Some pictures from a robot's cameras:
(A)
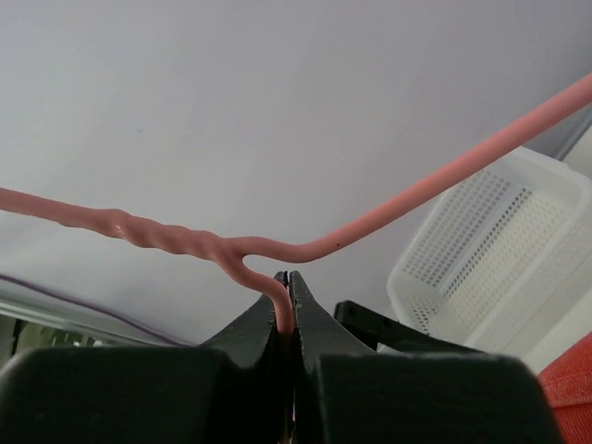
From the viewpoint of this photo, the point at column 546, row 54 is 58.0 cm away.
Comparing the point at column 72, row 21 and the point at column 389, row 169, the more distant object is the point at column 389, row 169.
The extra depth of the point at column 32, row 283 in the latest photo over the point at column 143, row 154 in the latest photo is 10.8 cm.
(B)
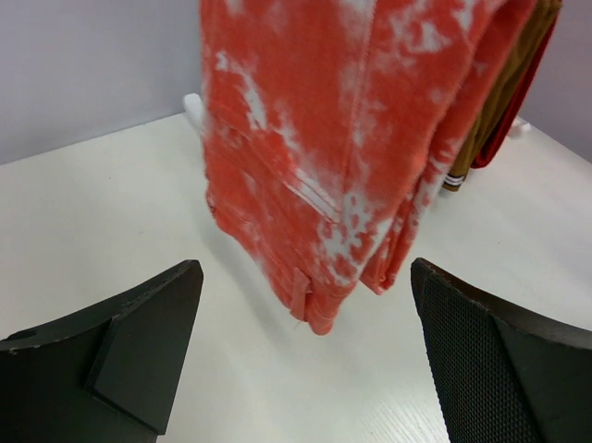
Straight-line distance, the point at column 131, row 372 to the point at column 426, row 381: 37.6 cm.
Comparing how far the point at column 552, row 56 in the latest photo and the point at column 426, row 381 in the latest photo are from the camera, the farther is the point at column 552, row 56 in the latest photo.
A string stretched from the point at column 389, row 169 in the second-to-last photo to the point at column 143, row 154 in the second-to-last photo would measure 42.8 cm.
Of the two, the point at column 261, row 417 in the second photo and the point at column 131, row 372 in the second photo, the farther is the point at column 261, row 417 in the second photo.
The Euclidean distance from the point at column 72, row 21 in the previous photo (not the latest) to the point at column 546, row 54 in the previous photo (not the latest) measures 72.4 cm.
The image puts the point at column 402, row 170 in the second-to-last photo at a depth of 66.0 cm.
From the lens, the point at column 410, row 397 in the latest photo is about 38.1 cm away.
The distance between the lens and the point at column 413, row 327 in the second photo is 42.9 cm.
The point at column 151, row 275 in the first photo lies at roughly 72.6 cm from the camera.
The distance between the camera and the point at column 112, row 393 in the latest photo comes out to 8.4 cm.
